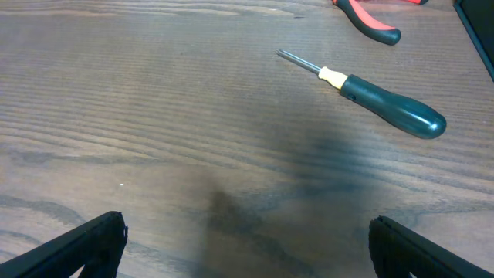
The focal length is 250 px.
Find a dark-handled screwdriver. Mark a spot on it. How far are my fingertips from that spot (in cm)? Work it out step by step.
Where the fingertips would meet: pixel (246, 228), depth ≈ 9.5 cm
Dark-handled screwdriver: pixel (402, 110), depth ≈ 18.1 cm
Ahead = object depth - fingertip depth = 18.1 - 9.5 = 8.6 cm
Right of the fingertips ≈ 11.2 cm
Down from the fingertips ≈ -5.5 cm
Total distance = sqrt(ahead^2 + right^2 + down^2) = sqrt(8.6^2 + 11.2^2 + (-5.5)^2) = 15.2 cm
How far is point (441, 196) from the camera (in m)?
0.165
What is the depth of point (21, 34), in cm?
31.8
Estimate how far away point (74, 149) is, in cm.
22.3
